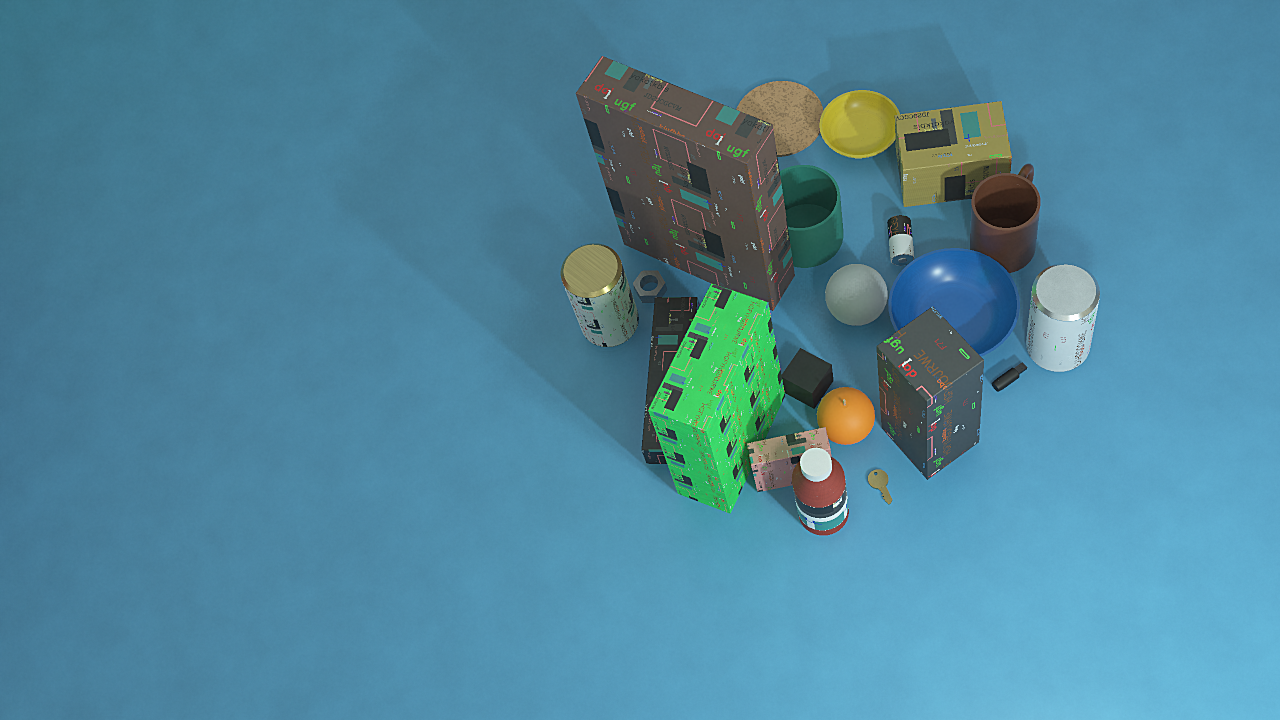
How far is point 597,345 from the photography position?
6.023 feet

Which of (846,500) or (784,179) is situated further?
(784,179)

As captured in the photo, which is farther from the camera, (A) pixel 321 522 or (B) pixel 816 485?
(A) pixel 321 522

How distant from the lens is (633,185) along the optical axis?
174.4cm

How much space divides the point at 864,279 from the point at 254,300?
2.345 feet

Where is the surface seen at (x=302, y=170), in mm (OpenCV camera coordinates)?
(-411, -231, 2014)

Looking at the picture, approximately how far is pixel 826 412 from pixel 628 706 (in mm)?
360

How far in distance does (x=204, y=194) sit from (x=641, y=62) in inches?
21.93

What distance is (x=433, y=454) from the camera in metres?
1.811

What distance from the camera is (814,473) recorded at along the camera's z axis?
1.590 meters

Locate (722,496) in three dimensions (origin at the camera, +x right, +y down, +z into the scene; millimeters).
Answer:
(84, 139, 1687)

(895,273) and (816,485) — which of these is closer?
(816,485)

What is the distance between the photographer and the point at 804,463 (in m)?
1.597

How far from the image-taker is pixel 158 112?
6.859ft

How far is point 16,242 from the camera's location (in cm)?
203.3

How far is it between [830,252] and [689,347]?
31.8 cm

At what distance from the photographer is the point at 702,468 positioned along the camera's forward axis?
163.8 centimetres

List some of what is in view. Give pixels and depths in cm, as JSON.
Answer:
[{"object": "mug", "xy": [810, 210], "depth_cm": 187.2}, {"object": "box", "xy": [950, 151], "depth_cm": 179.3}]
